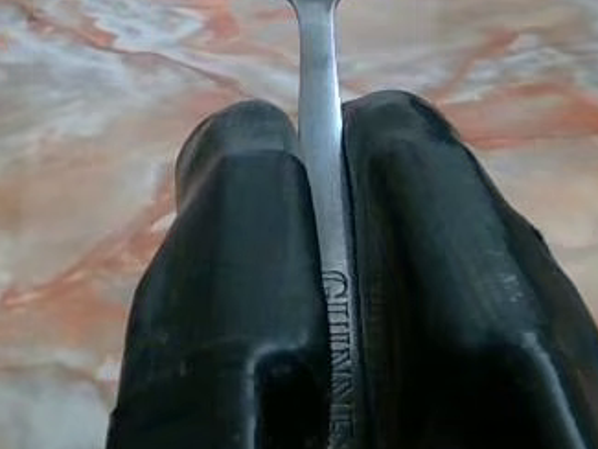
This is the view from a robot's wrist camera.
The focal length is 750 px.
At what distance from the camera does the spot at x=0, y=322 appear? I'd say 25.1 cm.
Report the depth value at the spot at x=573, y=304. Maybe 7.0 cm.
What's the distance from my viewpoint to the spot at x=571, y=221? Roughly 32.5 cm from the viewpoint.
Along the viewing direction, how far away is the spot at x=46, y=243? Around 28.9 cm.
In this photo, does the spot at x=94, y=345 lie less than 50 cm from the point the shot was taken from? Write 1 for yes and 0 for no. 1
